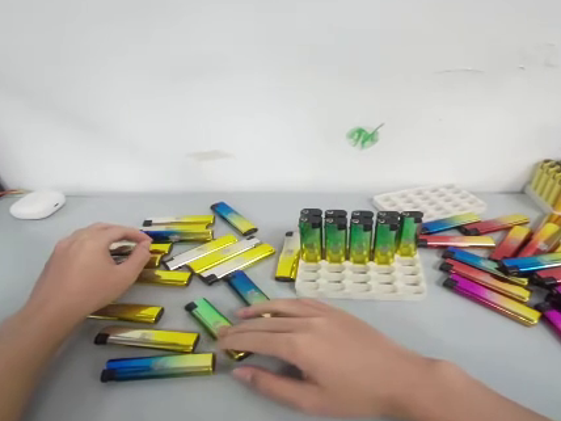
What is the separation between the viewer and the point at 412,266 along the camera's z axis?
405 mm

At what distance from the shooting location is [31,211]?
52.7 cm

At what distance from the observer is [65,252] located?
0.37 meters

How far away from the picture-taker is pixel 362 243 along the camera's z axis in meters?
0.41

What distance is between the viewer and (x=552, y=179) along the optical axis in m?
0.47

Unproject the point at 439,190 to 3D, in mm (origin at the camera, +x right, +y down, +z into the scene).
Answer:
(208, -36, 530)

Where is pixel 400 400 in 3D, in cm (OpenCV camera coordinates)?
(7.4, 15.1, 26.5)

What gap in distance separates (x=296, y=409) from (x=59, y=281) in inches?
8.50

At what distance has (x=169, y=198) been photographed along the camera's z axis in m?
0.59

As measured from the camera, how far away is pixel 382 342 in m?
0.29

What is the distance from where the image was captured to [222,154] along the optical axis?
538mm

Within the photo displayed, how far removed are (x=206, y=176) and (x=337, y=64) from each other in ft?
0.85

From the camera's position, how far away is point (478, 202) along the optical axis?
1.625 ft

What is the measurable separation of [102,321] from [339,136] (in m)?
0.35

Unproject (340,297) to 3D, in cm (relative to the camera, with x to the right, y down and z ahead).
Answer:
(5.6, 10.2, 38.4)
